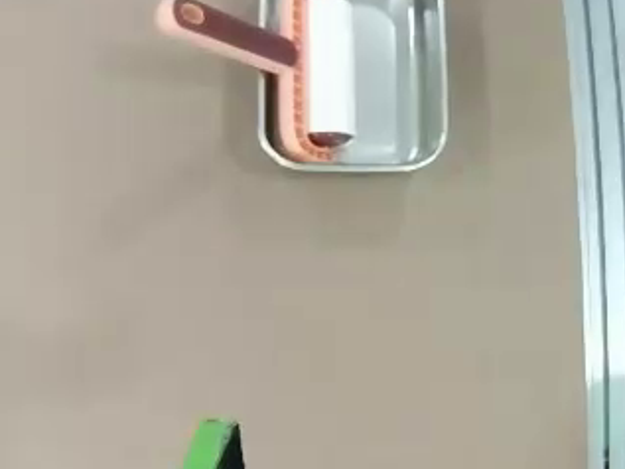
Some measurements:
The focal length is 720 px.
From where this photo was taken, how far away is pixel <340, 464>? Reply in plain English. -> Pixel <340, 464> lies at roughly 49.9 cm from the camera.
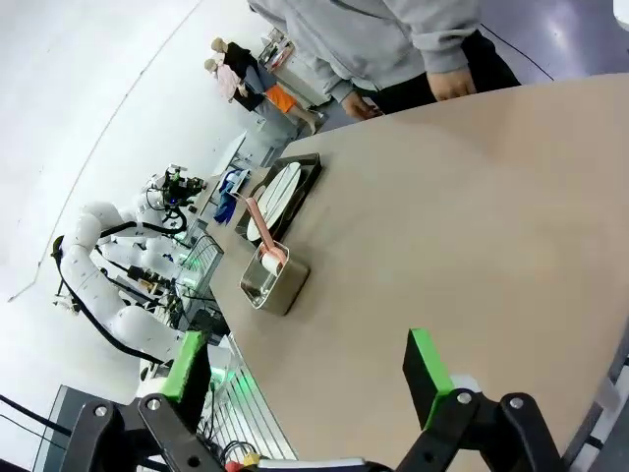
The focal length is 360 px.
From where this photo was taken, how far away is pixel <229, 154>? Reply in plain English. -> Pixel <229, 154> lies at roughly 425.9 cm from the camera.
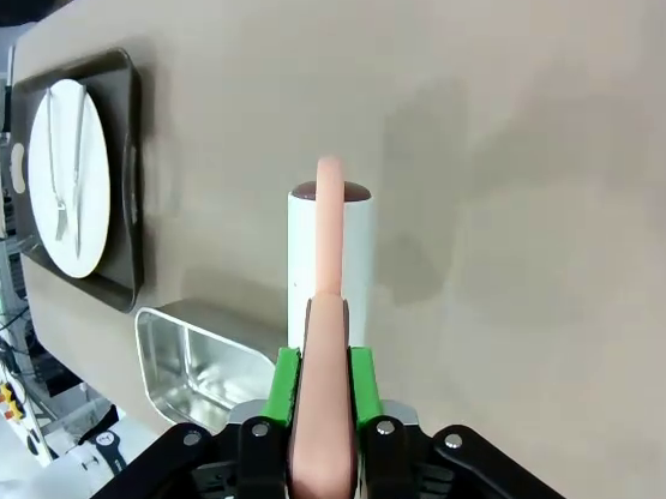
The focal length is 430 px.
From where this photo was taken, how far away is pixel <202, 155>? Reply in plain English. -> Pixel <202, 155> lies at roughly 37.1 cm from the camera.
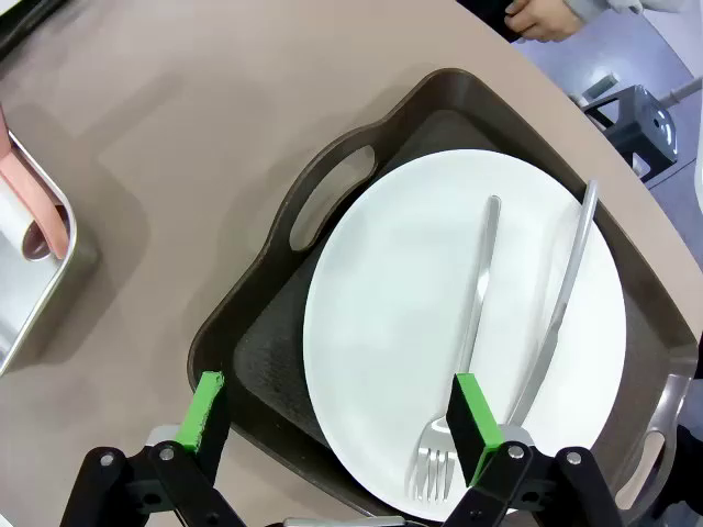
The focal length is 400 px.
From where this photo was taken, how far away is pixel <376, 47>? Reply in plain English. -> Pixel <376, 47> lies at roughly 28.0 cm from the camera.
